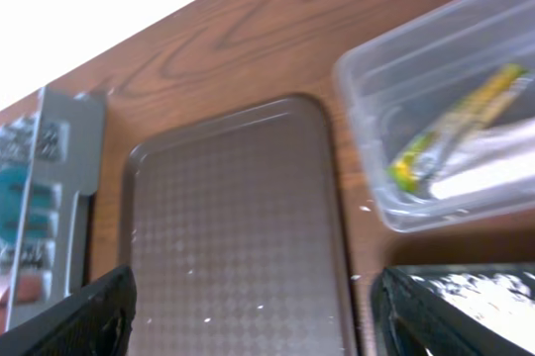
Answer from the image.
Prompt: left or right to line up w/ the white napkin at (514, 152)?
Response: right

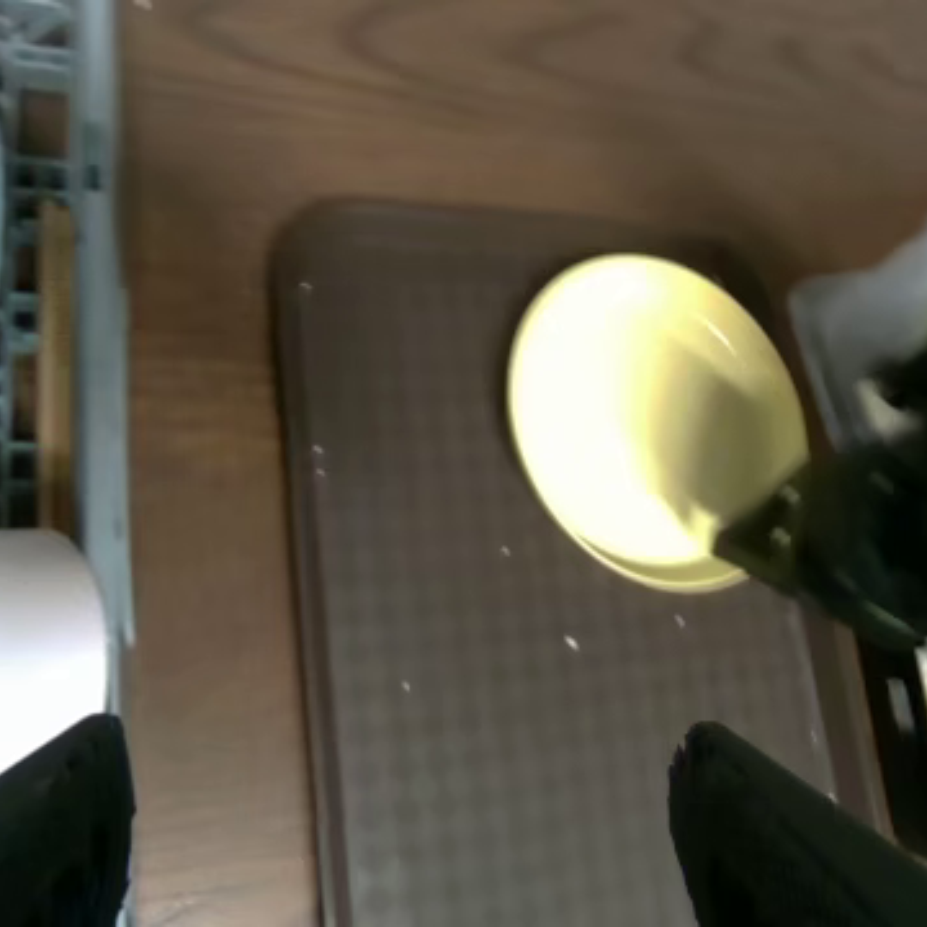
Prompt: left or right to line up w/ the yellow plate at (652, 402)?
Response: right

